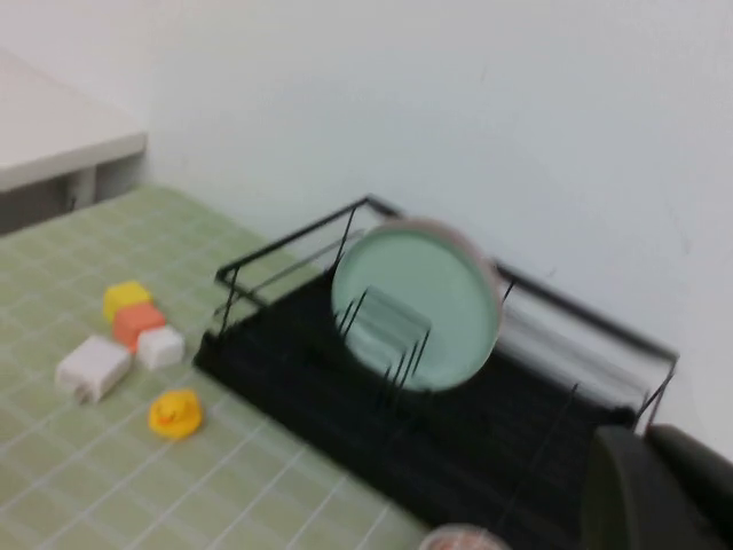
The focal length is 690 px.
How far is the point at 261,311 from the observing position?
76.0 cm

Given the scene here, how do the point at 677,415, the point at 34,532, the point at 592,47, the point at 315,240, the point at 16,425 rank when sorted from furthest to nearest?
the point at 315,240, the point at 677,415, the point at 592,47, the point at 16,425, the point at 34,532

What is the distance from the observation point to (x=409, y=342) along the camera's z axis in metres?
0.761

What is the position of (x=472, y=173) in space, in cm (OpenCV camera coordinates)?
(12.5, -13.5, 80.5)

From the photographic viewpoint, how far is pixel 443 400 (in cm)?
76.0

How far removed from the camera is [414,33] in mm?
774

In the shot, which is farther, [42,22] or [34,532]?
[42,22]

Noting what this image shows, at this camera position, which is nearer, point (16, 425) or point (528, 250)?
point (16, 425)

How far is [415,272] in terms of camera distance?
2.474ft

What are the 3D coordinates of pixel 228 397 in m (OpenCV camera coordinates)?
(-0.134, 0.106, 0.690)

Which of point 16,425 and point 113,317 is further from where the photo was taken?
point 113,317

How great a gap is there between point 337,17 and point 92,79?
0.449m

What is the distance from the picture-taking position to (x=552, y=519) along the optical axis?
653 mm

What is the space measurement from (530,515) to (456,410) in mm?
141

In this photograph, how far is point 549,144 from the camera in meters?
0.748

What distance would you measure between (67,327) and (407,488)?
0.378 m

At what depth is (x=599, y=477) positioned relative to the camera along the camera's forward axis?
11.0cm

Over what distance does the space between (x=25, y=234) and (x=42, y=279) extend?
0.086 meters

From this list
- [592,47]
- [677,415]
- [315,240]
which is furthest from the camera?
[315,240]

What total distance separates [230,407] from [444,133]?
390 mm

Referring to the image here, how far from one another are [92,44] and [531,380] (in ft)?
2.577

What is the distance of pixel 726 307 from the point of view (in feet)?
2.387

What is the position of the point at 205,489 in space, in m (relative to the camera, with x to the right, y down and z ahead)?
(-0.136, 0.172, 0.599)
